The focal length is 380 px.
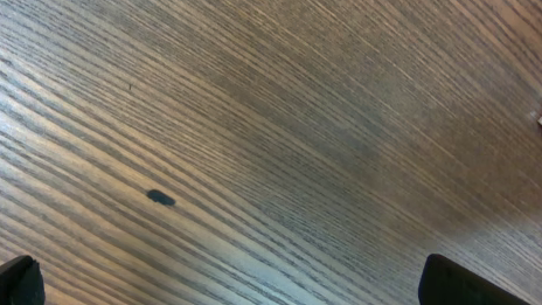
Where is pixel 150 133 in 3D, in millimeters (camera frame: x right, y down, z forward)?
(-50, -8, 153)

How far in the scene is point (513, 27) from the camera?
0.17 metres

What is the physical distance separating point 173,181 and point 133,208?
0.88 inches

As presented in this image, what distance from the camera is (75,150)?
14.9 cm

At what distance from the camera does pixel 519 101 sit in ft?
0.60

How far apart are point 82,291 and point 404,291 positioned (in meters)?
0.17

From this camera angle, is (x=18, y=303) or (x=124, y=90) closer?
(x=18, y=303)

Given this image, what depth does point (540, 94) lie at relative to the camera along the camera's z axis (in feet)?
0.61

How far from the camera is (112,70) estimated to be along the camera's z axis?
0.14m

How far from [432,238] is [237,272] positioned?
0.10m

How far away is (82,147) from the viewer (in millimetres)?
149

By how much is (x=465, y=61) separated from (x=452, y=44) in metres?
0.01

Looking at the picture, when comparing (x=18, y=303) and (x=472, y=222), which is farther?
(x=472, y=222)

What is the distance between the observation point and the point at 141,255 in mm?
176

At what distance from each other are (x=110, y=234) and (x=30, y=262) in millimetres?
83

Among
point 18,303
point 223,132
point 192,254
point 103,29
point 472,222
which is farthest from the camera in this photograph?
point 472,222

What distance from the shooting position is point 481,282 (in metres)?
0.08

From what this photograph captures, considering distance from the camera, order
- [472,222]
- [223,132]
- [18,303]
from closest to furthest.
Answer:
[18,303] < [223,132] < [472,222]

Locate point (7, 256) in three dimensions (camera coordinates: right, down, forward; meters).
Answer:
(-0.120, 0.048, 0.161)

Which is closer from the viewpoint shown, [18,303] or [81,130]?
[18,303]

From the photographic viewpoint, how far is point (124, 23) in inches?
5.32

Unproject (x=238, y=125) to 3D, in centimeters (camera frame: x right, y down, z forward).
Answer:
(-1.4, -1.1, 16.0)

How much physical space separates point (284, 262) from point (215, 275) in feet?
0.12
